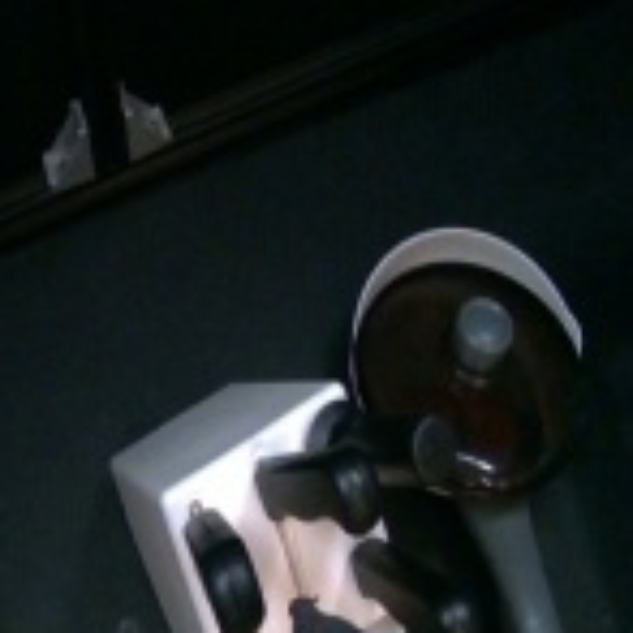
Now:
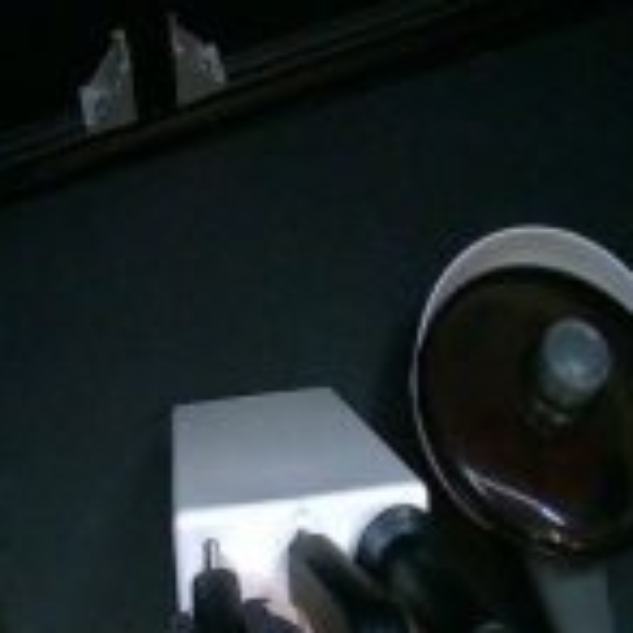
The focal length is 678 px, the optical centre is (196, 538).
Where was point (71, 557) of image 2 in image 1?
[60, 561]
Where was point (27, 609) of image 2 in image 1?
[24, 612]
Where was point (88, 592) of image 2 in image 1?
[77, 589]
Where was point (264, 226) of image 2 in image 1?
[209, 255]
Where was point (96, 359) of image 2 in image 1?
[70, 386]
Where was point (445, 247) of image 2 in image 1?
[367, 254]
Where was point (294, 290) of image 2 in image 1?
[240, 306]
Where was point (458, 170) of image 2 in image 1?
[373, 189]
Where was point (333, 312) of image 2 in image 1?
[275, 321]
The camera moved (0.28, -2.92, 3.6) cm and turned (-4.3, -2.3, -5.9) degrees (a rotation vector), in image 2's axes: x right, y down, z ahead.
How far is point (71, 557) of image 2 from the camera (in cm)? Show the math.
Match in image 1: (60, 561)
Lens distortion: small
With the camera's turn undone = (60, 561) rotated by (4.3, 2.3, 5.9) degrees = (89, 498)
Disparity in y = 498 - 557 = -59 px
Pixels from centre = 498 - 538 = -40 px
Depth = (focal length * move down - pixels from centre * move ahead) / disparity = (678 * (-2.92) - (-40) * 3.6) / (-59) = (-1979.76 - (-144)) / (-59) = -1835.76 / (-59) = 31.1 cm
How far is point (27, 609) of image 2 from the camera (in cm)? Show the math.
Match in image 1: (24, 612)
Lens distortion: small, but non-square pixels can throw off triangulation
Estimated depth ≈ 29.9 cm
